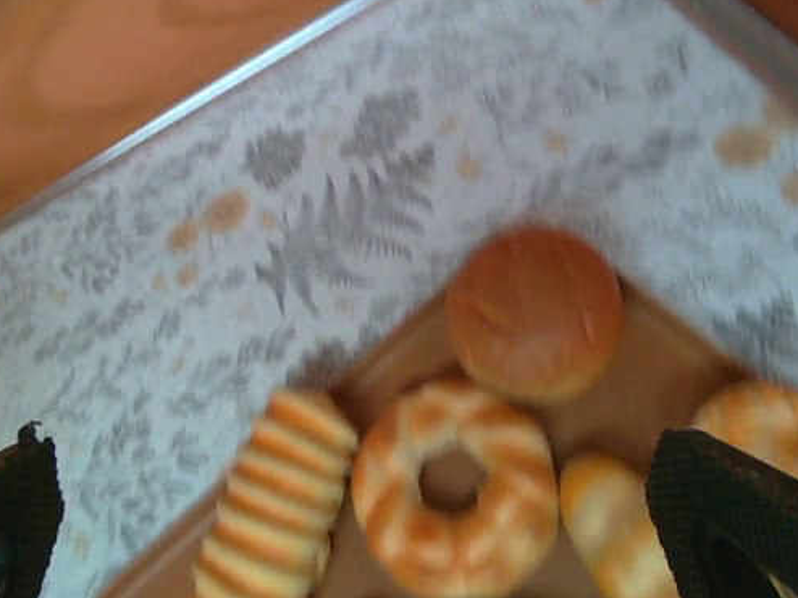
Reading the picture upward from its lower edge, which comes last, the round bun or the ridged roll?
the round bun

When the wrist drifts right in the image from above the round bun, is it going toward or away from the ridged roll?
away from

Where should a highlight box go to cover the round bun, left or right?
right

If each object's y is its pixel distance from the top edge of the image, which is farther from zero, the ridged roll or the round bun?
the ridged roll

